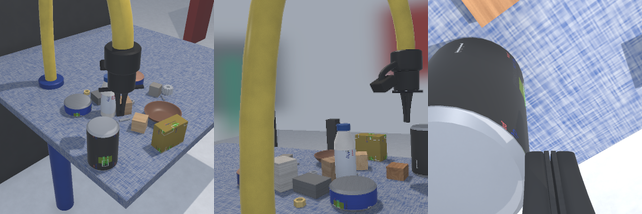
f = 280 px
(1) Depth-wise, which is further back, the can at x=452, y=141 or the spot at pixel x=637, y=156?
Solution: the spot at pixel x=637, y=156
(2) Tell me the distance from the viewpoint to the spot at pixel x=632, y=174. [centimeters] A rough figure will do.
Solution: approximately 121cm
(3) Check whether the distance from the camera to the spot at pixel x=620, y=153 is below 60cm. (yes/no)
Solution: no
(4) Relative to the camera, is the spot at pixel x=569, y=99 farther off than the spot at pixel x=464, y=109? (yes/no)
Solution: yes
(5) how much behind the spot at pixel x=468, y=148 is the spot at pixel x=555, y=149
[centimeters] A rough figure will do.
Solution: approximately 14cm
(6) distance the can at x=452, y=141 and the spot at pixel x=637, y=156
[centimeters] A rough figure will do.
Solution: approximately 116cm
